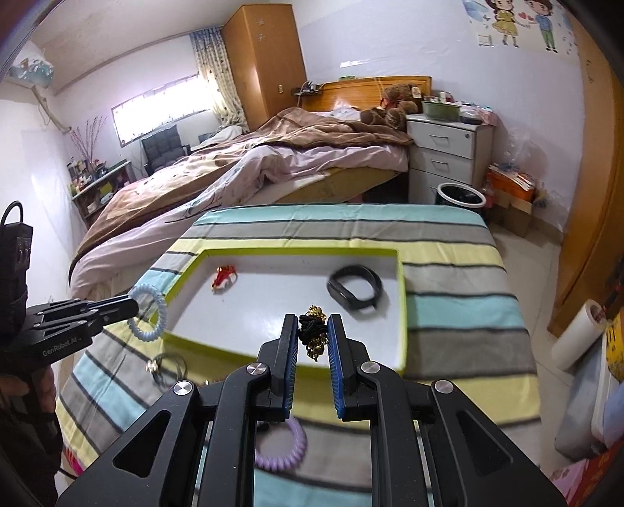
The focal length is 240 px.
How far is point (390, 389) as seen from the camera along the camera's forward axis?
68 millimetres

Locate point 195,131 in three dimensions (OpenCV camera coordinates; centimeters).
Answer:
(-138.9, -159.0, 237.0)

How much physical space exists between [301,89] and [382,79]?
3.014 ft

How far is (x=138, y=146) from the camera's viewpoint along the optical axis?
2.01 m

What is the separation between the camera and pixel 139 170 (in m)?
2.09

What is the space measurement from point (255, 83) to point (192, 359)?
2596mm

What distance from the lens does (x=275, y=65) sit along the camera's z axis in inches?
71.65

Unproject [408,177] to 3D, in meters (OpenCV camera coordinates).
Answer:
(0.589, -0.507, 1.291)

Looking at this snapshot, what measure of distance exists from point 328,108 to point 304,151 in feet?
4.44

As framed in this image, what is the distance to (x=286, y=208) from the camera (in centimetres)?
46.0

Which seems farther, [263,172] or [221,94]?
[221,94]

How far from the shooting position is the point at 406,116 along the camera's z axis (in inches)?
40.86

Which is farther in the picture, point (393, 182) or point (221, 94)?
point (221, 94)

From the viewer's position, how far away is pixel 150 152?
204.1 cm

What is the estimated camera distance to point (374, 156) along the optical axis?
1.02m

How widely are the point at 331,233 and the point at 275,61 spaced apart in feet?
8.12

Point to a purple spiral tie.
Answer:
(281, 452)

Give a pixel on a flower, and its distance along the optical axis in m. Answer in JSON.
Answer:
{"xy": [166, 364], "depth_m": 0.227}

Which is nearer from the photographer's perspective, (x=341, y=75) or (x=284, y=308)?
(x=284, y=308)
